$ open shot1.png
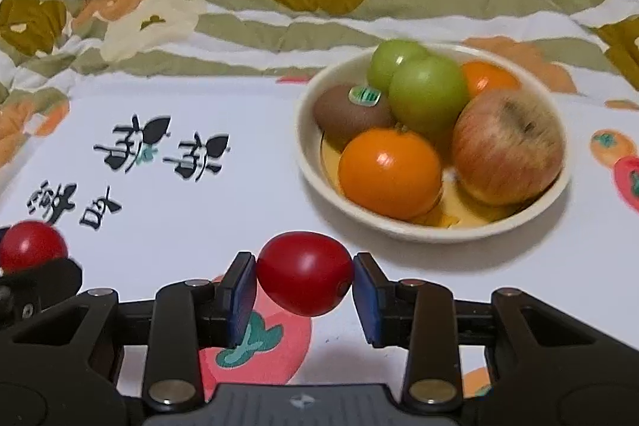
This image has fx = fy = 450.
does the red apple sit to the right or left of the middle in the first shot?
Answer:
right
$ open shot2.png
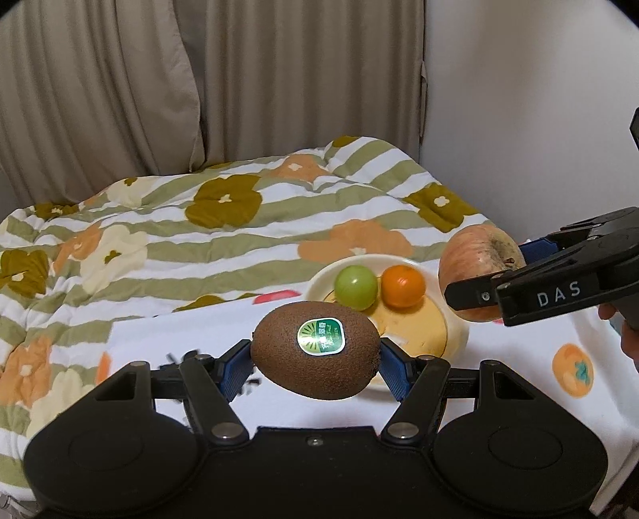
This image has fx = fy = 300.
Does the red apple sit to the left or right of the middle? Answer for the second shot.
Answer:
right
